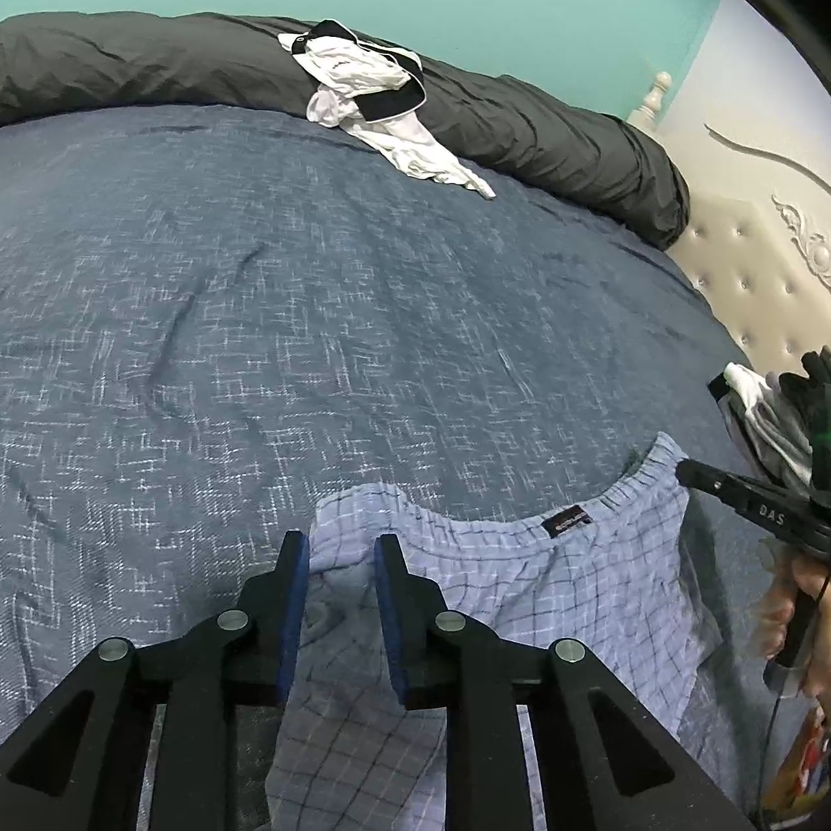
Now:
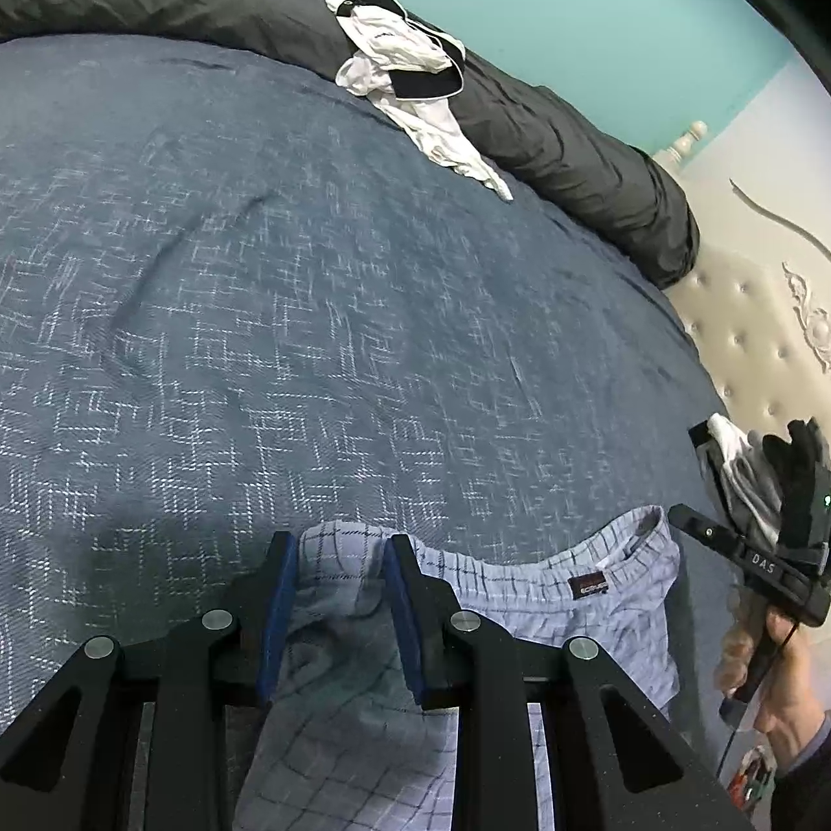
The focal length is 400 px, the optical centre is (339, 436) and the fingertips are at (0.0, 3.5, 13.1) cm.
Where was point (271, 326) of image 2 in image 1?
[276, 362]
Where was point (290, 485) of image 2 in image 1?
[304, 484]
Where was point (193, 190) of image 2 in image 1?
[195, 257]
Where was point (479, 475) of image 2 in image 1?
[473, 458]
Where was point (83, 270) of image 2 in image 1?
[117, 341]
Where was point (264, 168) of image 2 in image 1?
[252, 223]
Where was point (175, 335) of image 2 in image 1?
[200, 382]
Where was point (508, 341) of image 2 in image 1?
[494, 335]
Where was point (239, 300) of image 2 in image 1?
[247, 345]
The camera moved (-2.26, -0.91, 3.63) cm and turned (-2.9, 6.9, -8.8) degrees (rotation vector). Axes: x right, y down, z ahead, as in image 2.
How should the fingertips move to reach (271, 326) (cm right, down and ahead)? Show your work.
In image 1: (276, 362)
Lens distortion: small
Corrected for the turn = (276, 362) rotated by (2.9, -6.9, 8.8) degrees = (239, 326)
Shift in x = 239 - 271 = -32 px
Pixels from centre = 239 - 339 = -100 px
Depth = (focal length * move right - pixels from centre * move ahead) / shift = (400 * (-2.26) - (-100) * 3.63) / (-32) = (-904 - (-363)) / (-32) = -541 / (-32) = 16.9 cm
Right of the camera: about -3.0 cm
Down from the camera: about -4.8 cm
Offset = (right, down, depth) - fingertips = (-3.0, -4.8, 16.9) - (0.0, 3.5, 13.1) = (-3.0, -8.3, 3.8) cm
Is that point where the fingertips would close? no
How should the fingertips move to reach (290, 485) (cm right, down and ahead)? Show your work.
In image 1: (304, 484)
Lens distortion: small
Corrected for the turn = (304, 484) rotated by (2.9, -6.9, 8.8) degrees = (250, 455)
Shift in x = 250 - 290 = -40 px
Pixels from centre = 250 - 339 = -89 px
Depth = (focal length * move right - pixels from centre * move ahead) / shift = (400 * (-2.26) - (-89) * 3.63) / (-40) = (-904 - (-323.07)) / (-40) = -580.93 / (-40) = 14.5 cm
Right of the camera = (x - centre x) * depth / focal length = (290 - 339) * 14.5 / 400 = -1.8 cm
Down from the camera = (y - centre y) * depth / focal length = (485 - 436) * 14.5 / 400 = 1.8 cm
Offset = (right, down, depth) - fingertips = (-1.8, 1.8, 14.5) - (0.0, 3.5, 13.1) = (-1.8, -1.7, 1.4) cm
Is that point where the fingertips would close? no
